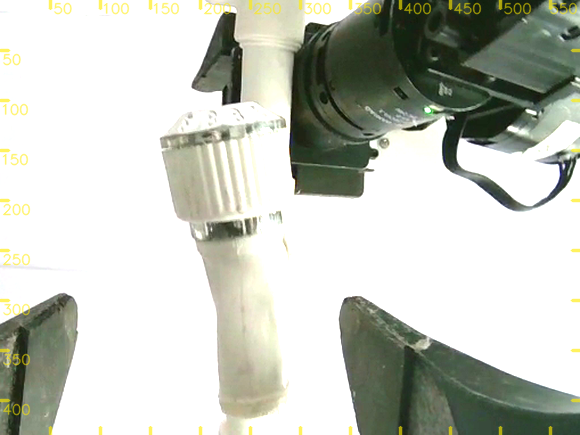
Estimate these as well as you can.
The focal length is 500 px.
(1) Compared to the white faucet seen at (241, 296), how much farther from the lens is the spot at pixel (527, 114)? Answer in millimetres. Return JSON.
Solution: {"estimate_mm": 68}
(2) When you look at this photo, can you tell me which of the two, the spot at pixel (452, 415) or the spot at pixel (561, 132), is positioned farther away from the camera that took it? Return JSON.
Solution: {"estimate": "spot at pixel (561, 132)"}
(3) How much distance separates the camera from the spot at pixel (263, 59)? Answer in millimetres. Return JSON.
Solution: {"estimate_mm": 245}
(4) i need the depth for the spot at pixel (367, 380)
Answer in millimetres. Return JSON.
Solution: {"estimate_mm": 118}
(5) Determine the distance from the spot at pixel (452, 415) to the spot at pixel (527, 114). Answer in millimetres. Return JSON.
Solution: {"estimate_mm": 171}
